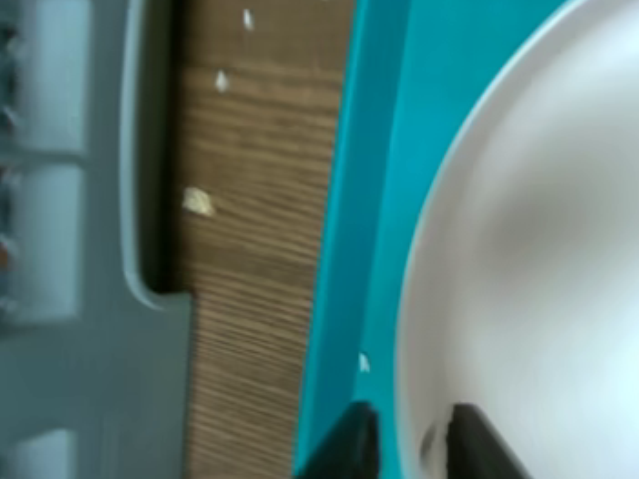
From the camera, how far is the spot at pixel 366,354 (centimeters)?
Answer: 21.8cm.
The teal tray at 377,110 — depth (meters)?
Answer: 0.202m.
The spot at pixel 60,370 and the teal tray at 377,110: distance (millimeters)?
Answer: 132mm.
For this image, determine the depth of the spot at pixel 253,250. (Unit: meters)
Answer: 0.237m.
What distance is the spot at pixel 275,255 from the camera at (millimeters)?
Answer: 234mm.
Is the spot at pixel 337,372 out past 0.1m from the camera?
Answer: Yes.
